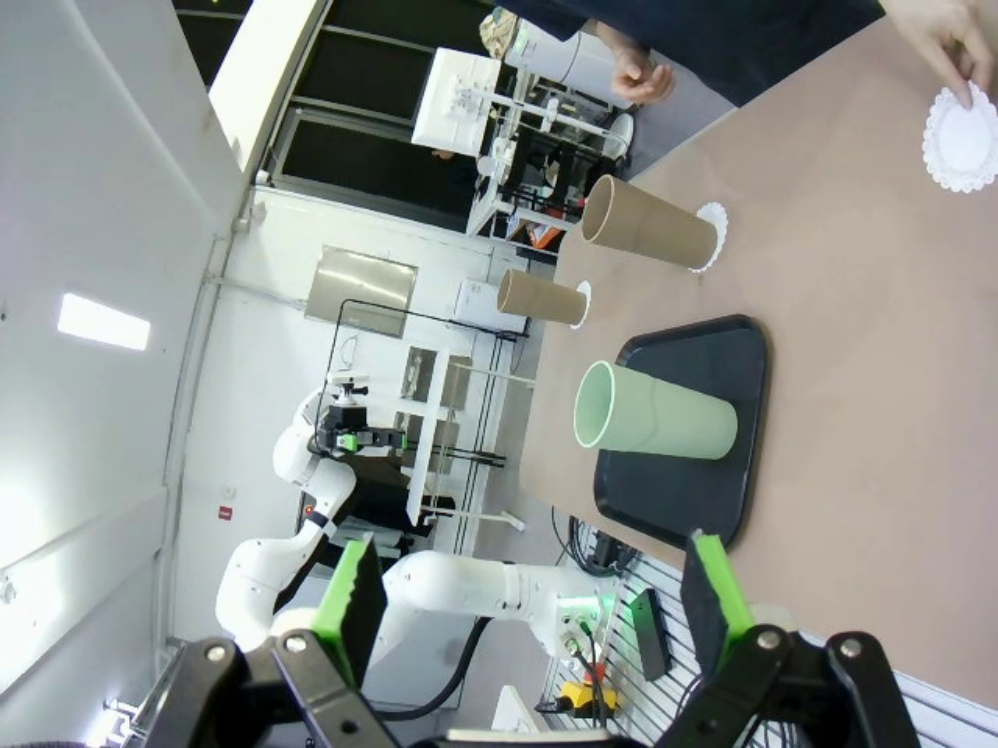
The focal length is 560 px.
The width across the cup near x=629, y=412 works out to 2.8 in.
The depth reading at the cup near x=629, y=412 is 20.1 in.
